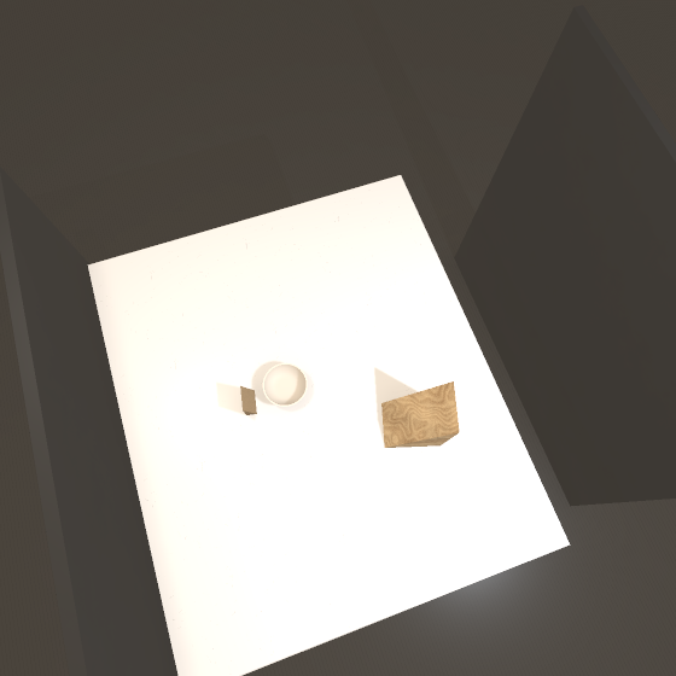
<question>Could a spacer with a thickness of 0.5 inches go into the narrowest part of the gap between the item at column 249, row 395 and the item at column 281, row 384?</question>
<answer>yes</answer>
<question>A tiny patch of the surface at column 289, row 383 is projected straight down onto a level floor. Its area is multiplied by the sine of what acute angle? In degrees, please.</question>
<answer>89</answer>
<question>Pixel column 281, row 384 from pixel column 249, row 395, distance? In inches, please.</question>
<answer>2.9</answer>
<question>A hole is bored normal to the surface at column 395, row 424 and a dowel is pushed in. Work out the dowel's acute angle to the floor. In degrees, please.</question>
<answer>34</answer>
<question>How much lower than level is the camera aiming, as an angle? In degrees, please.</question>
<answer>71</answer>
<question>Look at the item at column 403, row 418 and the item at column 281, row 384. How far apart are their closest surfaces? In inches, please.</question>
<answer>6.3</answer>
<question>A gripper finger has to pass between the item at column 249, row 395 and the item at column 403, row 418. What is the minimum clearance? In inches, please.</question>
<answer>10.2</answer>
